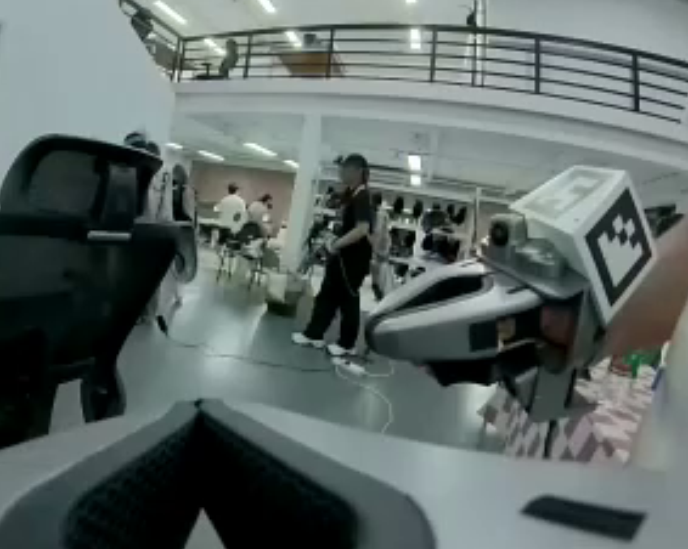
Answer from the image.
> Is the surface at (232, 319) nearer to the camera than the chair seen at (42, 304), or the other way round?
It looks like the chair seen at (42, 304) is nearer.
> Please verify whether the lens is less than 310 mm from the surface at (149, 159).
No
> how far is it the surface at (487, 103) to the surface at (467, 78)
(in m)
About 0.699 m.
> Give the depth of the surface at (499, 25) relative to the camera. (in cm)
Its depth is about 449.1 cm.
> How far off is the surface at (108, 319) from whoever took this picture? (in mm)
About 711 mm from the camera.
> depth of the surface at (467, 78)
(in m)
Roughly 4.839 m.
